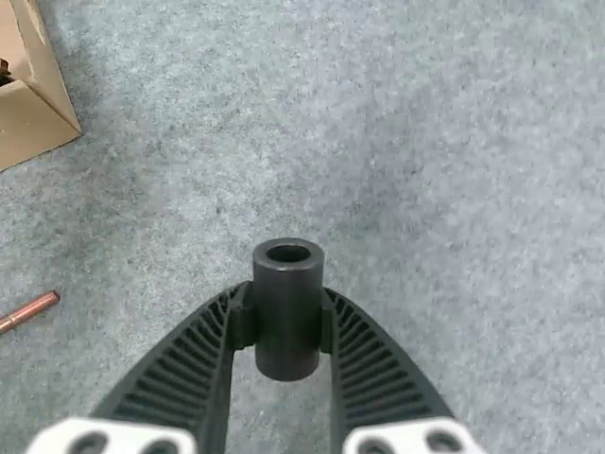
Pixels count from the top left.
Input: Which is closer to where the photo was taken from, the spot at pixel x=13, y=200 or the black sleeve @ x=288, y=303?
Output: It looks like the black sleeve @ x=288, y=303 is nearer.
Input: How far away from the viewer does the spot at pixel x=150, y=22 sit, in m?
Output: 0.364 metres, roughly.
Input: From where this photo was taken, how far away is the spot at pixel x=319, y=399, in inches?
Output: 10.6 inches or so.
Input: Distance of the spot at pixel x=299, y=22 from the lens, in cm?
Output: The camera is 36.0 centimetres from the spot at pixel x=299, y=22.
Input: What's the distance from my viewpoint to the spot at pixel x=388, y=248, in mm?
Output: It's 298 millimetres away.
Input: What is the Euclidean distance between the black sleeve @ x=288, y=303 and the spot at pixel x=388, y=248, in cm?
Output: approx 19.4 centimetres
